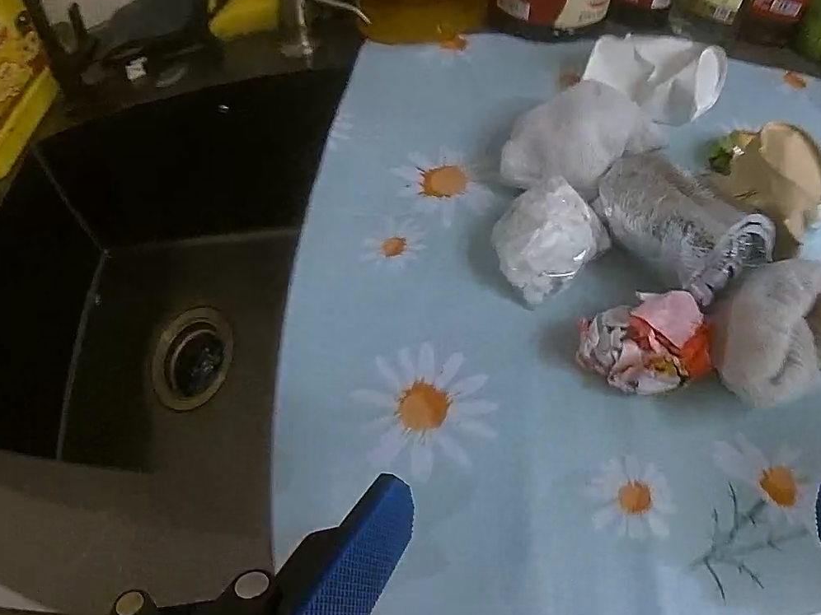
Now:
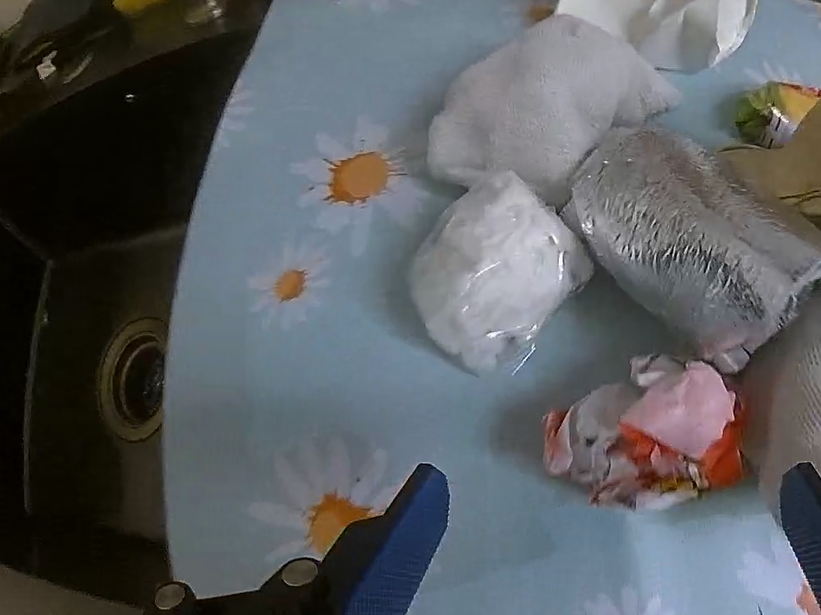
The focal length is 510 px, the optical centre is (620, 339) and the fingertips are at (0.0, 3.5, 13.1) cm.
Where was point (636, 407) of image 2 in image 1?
[639, 308]
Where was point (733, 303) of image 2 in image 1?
[697, 243]
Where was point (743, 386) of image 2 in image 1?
[711, 316]
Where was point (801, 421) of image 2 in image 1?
[746, 324]
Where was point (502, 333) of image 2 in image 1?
[551, 276]
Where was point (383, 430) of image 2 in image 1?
[461, 341]
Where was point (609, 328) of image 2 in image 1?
[620, 279]
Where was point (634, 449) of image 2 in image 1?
[638, 334]
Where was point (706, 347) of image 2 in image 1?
[683, 279]
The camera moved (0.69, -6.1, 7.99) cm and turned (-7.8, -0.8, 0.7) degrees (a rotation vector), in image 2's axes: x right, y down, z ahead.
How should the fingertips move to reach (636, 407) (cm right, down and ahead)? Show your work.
Same point in image 1: (639, 308)
Lens distortion: small
Without the rotation = (639, 308) rotated by (7.8, 0.8, -0.7) degrees = (646, 237)
Disparity in y = 237 − 407 = -170 px
Pixels from centre = 237 − 339 = -102 px
Depth = (focal length × move down − pixels from centre × move ahead) / disparity = (510 × (-6.1) − (-102) × 7.99) / (-170) = (-3111 − (-814.98)) / (-170) = -2296.02 / (-170) = 13.5 cm
Right of the camera = (x − centre x) × depth / focal length = (636 − 620) × 13.5 / 510 = 0.4 cm
Down from the camera = (y − centre y) × depth / focal length = (407 − 339) × 13.5 / 510 = 1.8 cm
From the fingertips = (right, down, depth) − fingertips = (0.4, 1.8, 13.5) − (0.0, 3.5, 13.1) = (0.4, -1.7, 0.4) cm
If I closed now, would that point be between the fingertips? maybe
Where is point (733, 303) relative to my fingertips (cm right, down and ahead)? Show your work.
Same point in image 1: (697, 243)
Lens distortion: small
Without the rotation = (697, 243) rotated by (7.8, 0.8, -0.7) degrees = (706, 167)
Disparity in y = 167 − 303 = -136 px
Pixels from centre = 167 − 339 = -172 px
Depth = (focal length × move down − pixels from centre × move ahead) / disparity = (510 × (-6.1) − (-172) × 7.99) / (-136) = (-3111 − (-1374.28)) / (-136) = -1736.72 / (-136) = 12.8 cm
Right of the camera = (x − centre x) × depth / focal length = (733 − 620) × 12.8 / 510 = 2.8 cm
Down from the camera = (y − centre y) × depth / focal length = (303 − 339) × 12.8 / 510 = -0.9 cm
From the fingertips = (right, down, depth) − fingertips = (2.8, -0.9, 12.8) − (0.0, 3.5, 13.1) = (2.8, -4.4, -0.3) cm
If I closed now, would that point be between the fingertips? no
